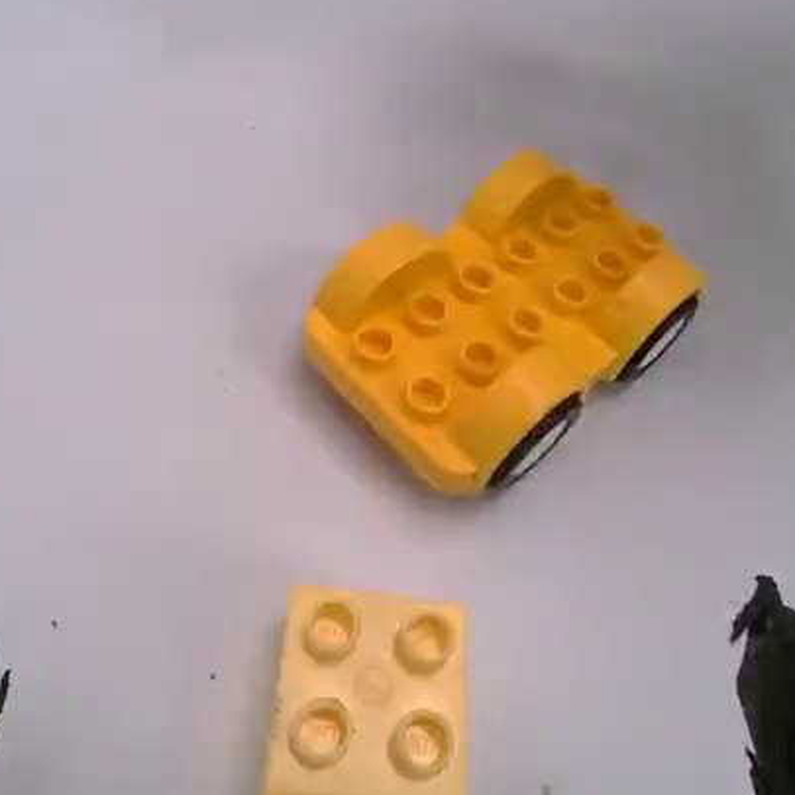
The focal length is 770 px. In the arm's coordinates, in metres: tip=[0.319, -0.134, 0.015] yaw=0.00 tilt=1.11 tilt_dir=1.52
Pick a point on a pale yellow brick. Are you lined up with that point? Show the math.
Pale yellow brick: at (370, 689)
Going straight down, the gripper lands at: (351, 718)
Error right in the image ~ 0.003 m
Error up in the image ~ 0.005 m
Image right, in the arm's axes = (cos(yaw), sin(yaw)) = (cos(0.00), sin(0.00)) = (1.000, 0.000)
Image up, in the arm's axes = (-sin(yaw), cos(yaw)) = (0.000, 1.000)
Move = error right * image right + error up * image up = 0.003 * (1.000, 0.000) + 0.005 * (0.000, 1.000) = (0.003, 0.005) m
Goal = tip + move = (0.319, -0.134) + (0.003, 0.005) = (0.322, -0.129) m
Length of the move = sqrt(0.003**2 + 0.005**2) = 0.006 m
Lined up (within 0.02 m)? 0.006 < 0.02, so yes
